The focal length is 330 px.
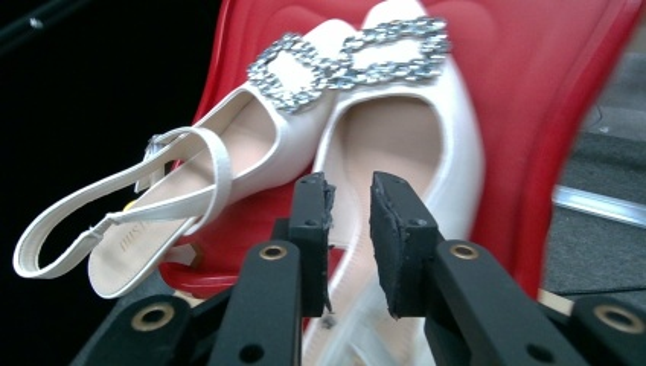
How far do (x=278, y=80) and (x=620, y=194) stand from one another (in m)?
1.415

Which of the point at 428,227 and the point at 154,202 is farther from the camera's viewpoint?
the point at 154,202

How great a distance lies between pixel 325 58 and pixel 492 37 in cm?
9.2

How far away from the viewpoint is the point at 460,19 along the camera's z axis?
186 millimetres

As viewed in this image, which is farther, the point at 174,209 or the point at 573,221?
the point at 573,221

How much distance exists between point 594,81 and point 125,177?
256mm

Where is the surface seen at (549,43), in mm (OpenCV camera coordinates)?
(113, -69, 163)

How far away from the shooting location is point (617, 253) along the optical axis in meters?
1.033

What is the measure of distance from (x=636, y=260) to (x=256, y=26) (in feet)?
4.278

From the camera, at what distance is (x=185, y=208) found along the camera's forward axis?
18.7 centimetres

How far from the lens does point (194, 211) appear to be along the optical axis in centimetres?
19.1

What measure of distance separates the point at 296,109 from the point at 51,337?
874 mm

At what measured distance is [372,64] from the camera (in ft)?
0.592

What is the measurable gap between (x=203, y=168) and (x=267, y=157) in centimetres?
6.4

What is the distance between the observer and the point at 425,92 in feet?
0.537

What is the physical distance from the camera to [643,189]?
3.685 feet

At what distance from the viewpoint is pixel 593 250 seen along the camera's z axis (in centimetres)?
105.7

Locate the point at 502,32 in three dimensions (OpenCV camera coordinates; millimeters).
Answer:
(96, -80, 175)

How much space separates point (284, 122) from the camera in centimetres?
19.1

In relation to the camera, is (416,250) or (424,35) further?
(424,35)

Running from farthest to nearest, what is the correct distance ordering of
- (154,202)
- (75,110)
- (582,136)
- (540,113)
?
1. (582,136)
2. (75,110)
3. (154,202)
4. (540,113)

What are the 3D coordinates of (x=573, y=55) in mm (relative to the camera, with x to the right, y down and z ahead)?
(120, -61, 157)

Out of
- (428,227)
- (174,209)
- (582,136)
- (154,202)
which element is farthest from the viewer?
(582,136)
